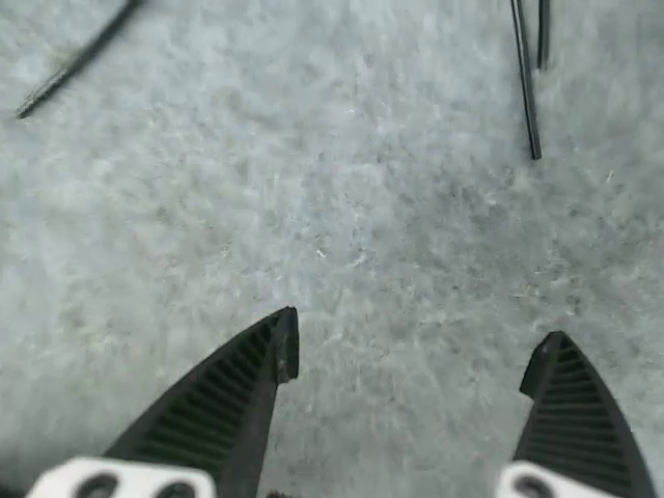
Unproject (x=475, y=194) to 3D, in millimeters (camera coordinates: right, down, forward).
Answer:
(54, -22, 189)

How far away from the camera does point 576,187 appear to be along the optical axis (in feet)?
0.62

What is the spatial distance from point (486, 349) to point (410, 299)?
42 millimetres

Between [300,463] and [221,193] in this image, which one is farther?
[300,463]

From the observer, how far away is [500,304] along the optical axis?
0.20m

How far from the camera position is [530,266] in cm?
19.8

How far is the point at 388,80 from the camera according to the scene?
0.576 ft

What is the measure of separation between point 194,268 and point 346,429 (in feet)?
0.32

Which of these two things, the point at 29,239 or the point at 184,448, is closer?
the point at 184,448

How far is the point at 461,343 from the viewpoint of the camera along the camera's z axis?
0.675 ft

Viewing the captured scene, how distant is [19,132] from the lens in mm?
174

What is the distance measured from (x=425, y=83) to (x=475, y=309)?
0.314 feet

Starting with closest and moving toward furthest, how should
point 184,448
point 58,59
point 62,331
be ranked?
1. point 184,448
2. point 58,59
3. point 62,331

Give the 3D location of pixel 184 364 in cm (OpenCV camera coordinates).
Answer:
(-6.7, 4.9, 20.0)

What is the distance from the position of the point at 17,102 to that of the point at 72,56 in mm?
27

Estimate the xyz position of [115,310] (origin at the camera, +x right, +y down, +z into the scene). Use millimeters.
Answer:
(-93, 25, 193)

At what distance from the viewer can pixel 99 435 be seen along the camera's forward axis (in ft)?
0.68

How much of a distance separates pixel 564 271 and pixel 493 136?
0.219ft

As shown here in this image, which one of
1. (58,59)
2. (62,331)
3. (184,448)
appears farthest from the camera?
(62,331)

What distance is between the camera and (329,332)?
20.0cm

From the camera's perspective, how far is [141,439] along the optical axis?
3.17 inches

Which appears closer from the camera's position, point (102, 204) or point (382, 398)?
point (102, 204)

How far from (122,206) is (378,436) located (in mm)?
147
